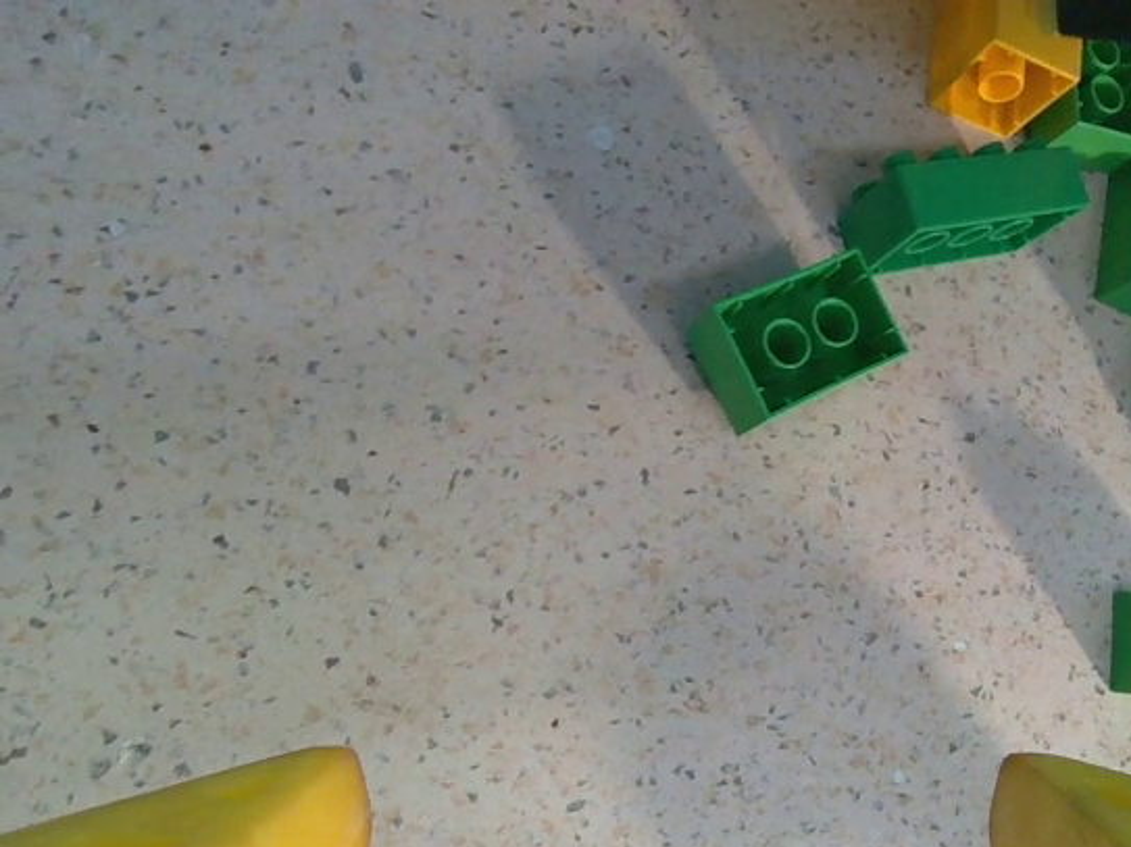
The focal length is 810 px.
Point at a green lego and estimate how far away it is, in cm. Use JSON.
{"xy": [780, 344], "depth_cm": 21.2}
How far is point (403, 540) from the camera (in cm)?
18.9
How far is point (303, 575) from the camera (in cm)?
18.1
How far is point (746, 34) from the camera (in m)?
0.242
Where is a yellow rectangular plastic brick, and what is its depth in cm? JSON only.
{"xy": [1002, 63], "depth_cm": 23.9}
